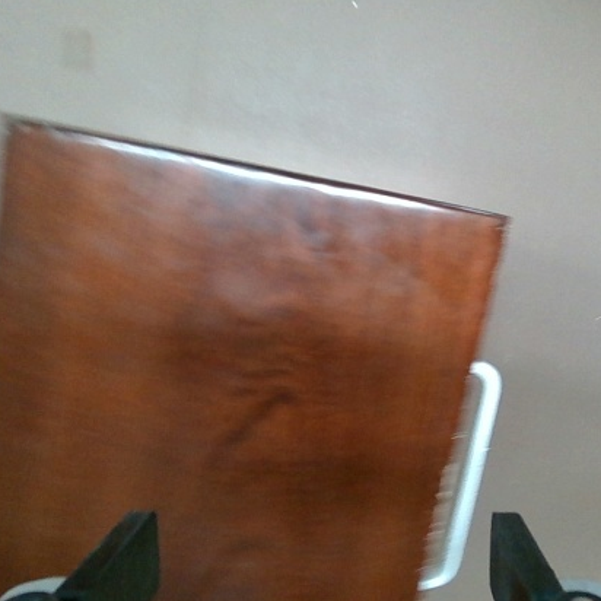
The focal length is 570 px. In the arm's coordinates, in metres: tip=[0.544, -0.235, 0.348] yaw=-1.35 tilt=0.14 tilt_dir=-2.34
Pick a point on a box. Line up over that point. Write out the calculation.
Box: at (228, 413)
Spot straight below the gripper: (322, 381)
Offset right in the picture ≈ -0.052 m
Offset up in the picture ≈ -0.015 m
Picture right, in the arm's axes = (cos(yaw), sin(yaw)) = (cos(-1.35), sin(-1.35)) = (0.219, -0.976)
Picture up, in the arm's axes = (-sin(yaw), cos(yaw)) = (0.976, 0.219)
Move = offset right · picture right + offset up · picture up = -0.052 · (0.219, -0.976) + (-0.015) · (0.976, 0.219) = (-0.026, 0.047) m
Goal = tip + move = (0.544, -0.235) + (-0.026, 0.047) = (0.518, -0.188) m
Length of the move = √((-0.026)² + 0.047²) = 0.054 m
Lined up before moving (within 0.02 m)? 0.054 ≥ 0.02, so no
